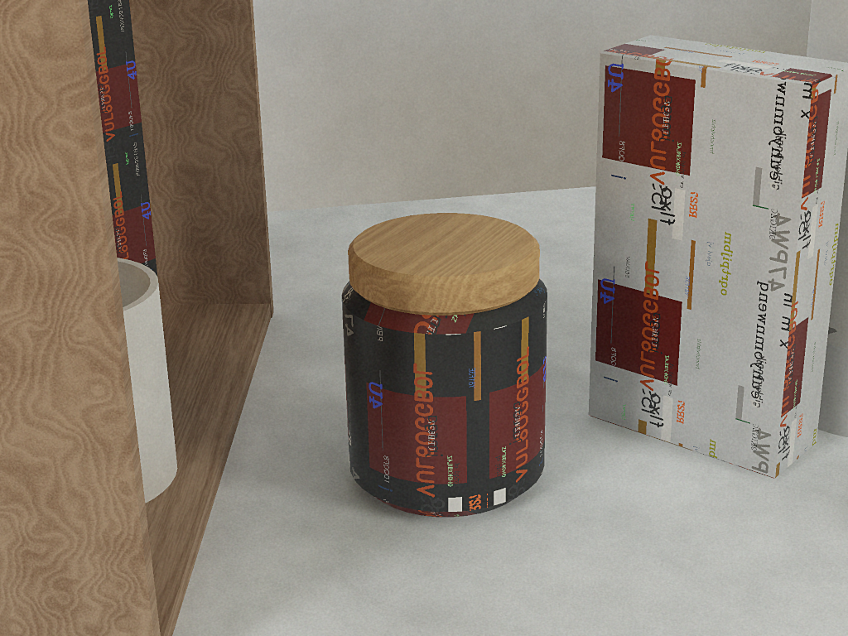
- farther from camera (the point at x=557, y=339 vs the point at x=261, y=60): point at x=261, y=60
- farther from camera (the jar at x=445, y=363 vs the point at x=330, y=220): point at x=330, y=220
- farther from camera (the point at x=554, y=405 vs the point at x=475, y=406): point at x=554, y=405
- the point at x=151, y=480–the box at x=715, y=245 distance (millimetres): 234
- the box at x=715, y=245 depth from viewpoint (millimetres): 533
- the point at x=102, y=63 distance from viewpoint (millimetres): 550
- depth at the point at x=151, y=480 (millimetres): 527
